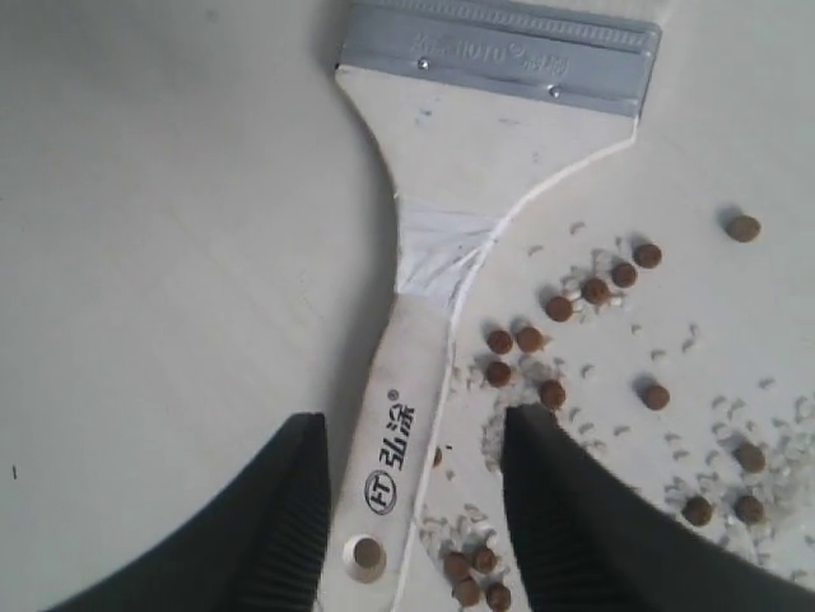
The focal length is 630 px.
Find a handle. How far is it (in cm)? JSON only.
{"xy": [389, 459], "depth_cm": 18.7}
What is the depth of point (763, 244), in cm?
18.4
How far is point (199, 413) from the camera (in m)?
0.21
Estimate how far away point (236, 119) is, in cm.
21.5
